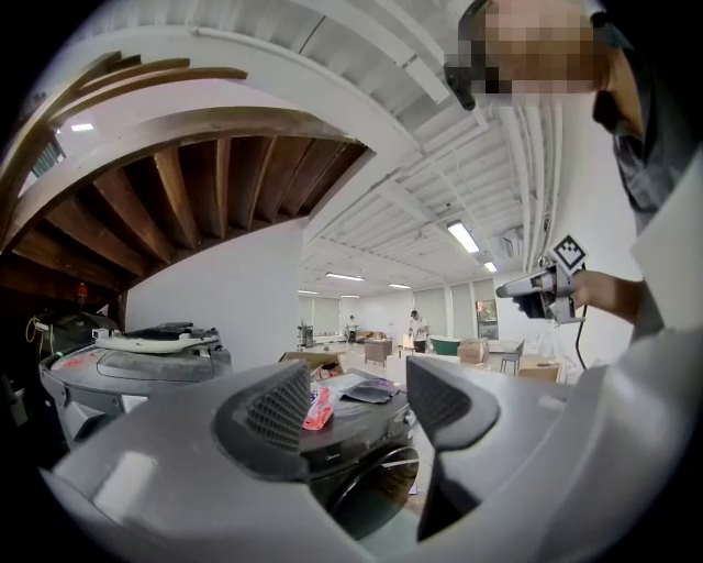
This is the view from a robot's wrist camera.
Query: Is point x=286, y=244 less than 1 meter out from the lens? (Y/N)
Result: N
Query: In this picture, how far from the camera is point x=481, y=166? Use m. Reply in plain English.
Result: The distance between the camera and point x=481, y=166 comes out to 1.24 meters.
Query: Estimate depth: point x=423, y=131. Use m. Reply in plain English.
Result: Point x=423, y=131 is at a depth of 0.90 meters.
